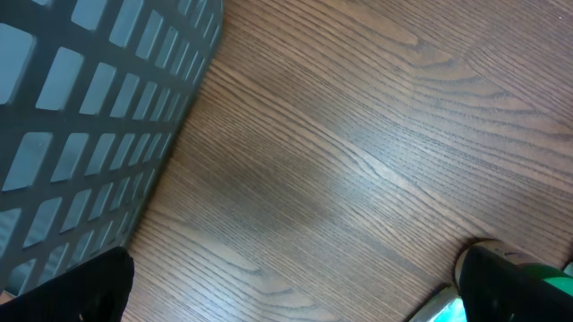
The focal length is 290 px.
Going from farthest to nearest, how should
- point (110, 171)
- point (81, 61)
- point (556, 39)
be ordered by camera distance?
point (556, 39) > point (110, 171) > point (81, 61)

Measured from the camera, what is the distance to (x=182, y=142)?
1.004ft

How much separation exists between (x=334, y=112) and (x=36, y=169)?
0.236 meters

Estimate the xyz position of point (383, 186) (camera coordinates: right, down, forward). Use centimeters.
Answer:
(9.7, 2.5, 29.3)

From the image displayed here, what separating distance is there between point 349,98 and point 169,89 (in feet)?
0.551

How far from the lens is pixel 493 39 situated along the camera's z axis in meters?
0.278

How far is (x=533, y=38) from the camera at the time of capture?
276 mm

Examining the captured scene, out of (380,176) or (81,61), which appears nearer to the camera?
(81,61)

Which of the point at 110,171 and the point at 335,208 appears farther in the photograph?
the point at 335,208

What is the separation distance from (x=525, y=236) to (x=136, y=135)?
1.188 ft

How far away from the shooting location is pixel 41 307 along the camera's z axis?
0.207ft

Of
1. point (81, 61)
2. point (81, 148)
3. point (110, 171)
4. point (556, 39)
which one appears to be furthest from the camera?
point (556, 39)

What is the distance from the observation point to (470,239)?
29.0 cm

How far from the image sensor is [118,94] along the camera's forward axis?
15.5cm

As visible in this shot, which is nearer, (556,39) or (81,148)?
(81,148)

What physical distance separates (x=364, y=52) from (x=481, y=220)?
0.670 feet

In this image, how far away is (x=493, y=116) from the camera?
0.282 metres

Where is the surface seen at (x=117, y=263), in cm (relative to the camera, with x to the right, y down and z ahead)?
(-5.1, 3.0, 8.6)

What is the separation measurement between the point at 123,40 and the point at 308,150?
0.193 metres

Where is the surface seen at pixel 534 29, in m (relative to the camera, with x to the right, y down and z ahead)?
(0.236, -0.127, 0.275)

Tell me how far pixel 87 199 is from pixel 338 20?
0.263m

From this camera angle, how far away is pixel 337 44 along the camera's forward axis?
289 millimetres

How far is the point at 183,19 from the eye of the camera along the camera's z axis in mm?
186
